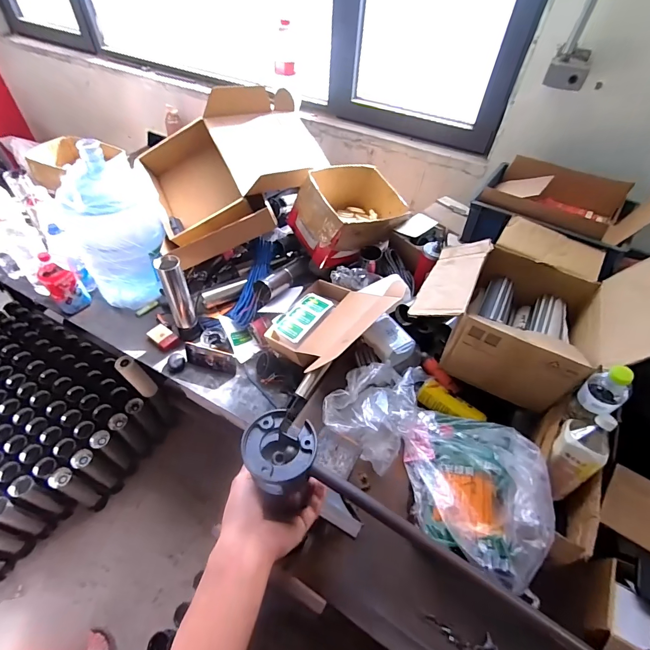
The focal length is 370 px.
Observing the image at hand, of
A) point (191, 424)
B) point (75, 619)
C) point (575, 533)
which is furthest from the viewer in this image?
point (191, 424)

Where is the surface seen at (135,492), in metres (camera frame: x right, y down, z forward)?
(-0.769, 0.679, 1.497)

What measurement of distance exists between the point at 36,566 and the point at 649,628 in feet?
5.737

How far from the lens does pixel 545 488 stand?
2.115 ft

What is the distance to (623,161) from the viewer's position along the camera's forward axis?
1.064m

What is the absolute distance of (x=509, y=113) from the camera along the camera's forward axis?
1.214 meters

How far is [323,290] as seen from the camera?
115.4 centimetres

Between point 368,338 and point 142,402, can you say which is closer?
point 368,338

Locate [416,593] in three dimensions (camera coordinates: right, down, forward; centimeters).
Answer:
(17.5, 51.6, 70.9)

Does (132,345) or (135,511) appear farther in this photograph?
(135,511)

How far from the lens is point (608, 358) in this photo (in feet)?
2.325

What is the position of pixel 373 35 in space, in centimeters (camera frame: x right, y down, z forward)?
(18.0, -106.3, 135.5)

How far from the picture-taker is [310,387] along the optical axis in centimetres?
100.1

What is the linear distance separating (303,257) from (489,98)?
0.841 metres

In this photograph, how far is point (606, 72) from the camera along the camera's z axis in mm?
1044

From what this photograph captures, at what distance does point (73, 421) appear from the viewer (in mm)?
1364

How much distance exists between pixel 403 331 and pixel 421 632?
641 millimetres

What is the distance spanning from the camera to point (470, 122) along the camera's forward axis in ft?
4.389

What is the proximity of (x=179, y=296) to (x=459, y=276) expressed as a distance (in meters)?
0.792

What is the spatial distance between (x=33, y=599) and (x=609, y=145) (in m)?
2.338

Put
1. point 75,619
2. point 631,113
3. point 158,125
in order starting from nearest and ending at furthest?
point 631,113 < point 75,619 < point 158,125

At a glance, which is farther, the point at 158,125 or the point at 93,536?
the point at 158,125

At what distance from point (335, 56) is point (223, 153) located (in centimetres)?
62.4
